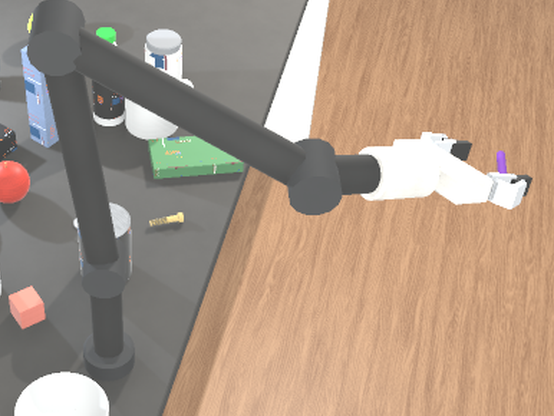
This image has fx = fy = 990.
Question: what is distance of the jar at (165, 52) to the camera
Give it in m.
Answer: 1.69 m.

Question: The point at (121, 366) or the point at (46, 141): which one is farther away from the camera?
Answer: The point at (46, 141).

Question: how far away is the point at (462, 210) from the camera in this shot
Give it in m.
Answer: 2.71 m.

